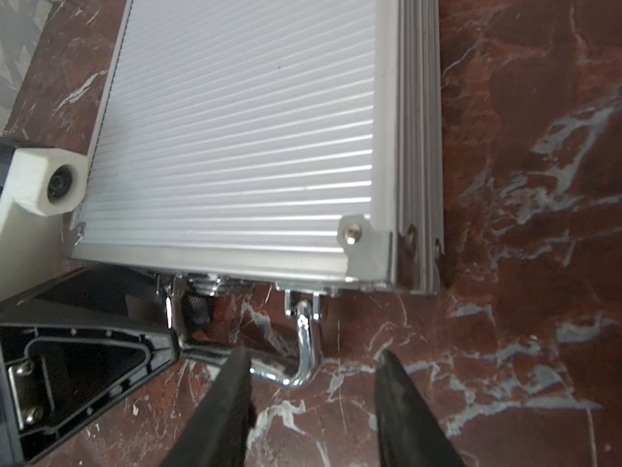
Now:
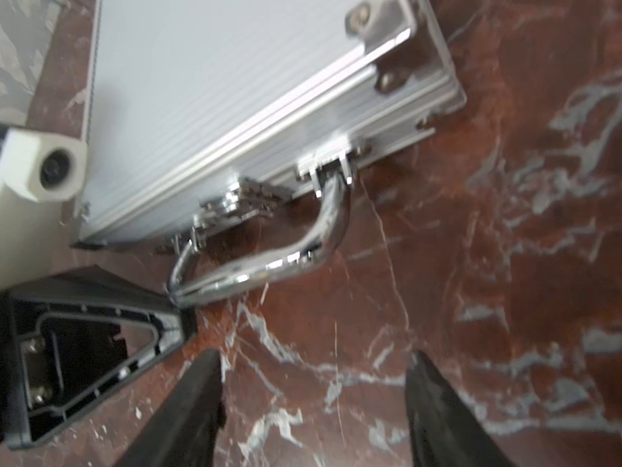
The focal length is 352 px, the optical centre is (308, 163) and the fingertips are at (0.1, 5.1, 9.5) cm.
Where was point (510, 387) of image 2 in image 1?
[495, 374]
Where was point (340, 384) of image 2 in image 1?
[343, 375]
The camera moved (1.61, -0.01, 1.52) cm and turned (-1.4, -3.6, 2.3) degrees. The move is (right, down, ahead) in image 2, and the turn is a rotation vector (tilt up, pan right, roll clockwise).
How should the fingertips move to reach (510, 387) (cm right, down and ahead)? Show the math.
Match in image 1: (495, 374)
Lens distortion: small
Corrected for the turn = (495, 374) rotated by (1.4, 3.6, -2.3) degrees = (530, 362)
Parallax in y = 362 - 387 = -25 px
Pixels from centre = 362 - 163 = 199 px
Depth = (focal length · move down - pixels from centre · move ahead) / parallax = (352 · (-0.01) - 199 · 1.52) / (-25) = (-3.52 - 302.48) / (-25) = -306 / (-25) = 12.2 cm
Right of the camera ≈ 7.0 cm
Down from the camera ≈ 7.3 cm
From the fingertips = (right, down, depth) - fingertips = (7.0, 7.3, 12.2) - (0.1, 5.1, 9.5) = (6.9, 2.2, 2.7) cm
Would closing now pinch that exact spot? no
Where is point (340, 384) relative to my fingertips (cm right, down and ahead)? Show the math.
Match in image 1: (343, 375)
Lens distortion: small
Corrected for the turn = (343, 375) rotated by (1.4, 3.6, -2.3) degrees = (373, 363)
Parallax in x = 373 - 340 = 33 px
Pixels from centre = 373 - 308 = 65 px
Depth = (focal length · move right - pixels from centre · move ahead) / parallax = (352 · 1.61 - 65 · 1.52) / 33 = (566.72 - 98.8) / 33 = 467.92 / 33 = 14.2 cm
Right of the camera ≈ 1.3 cm
Down from the camera ≈ 8.3 cm
From the fingertips = (right, down, depth) - fingertips = (1.3, 8.3, 14.2) - (0.1, 5.1, 9.5) = (1.2, 3.2, 4.7) cm
Would closing now pinch that exact spot? no
